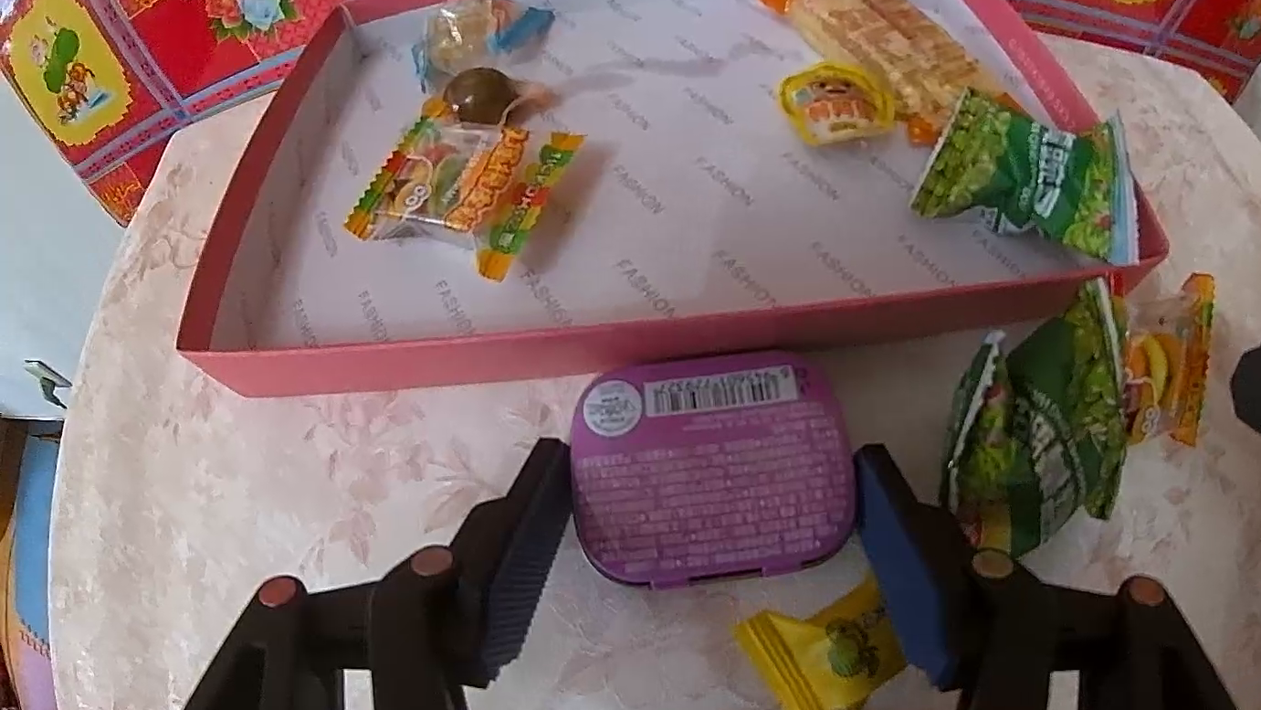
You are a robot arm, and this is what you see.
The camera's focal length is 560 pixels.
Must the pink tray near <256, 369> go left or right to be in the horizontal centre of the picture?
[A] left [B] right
B
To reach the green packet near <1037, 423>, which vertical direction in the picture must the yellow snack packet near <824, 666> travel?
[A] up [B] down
A
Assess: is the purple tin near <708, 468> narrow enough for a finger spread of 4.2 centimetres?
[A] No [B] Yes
A
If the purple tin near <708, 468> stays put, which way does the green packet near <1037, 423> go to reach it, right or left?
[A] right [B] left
B
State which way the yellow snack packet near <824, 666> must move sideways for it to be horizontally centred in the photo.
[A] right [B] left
B
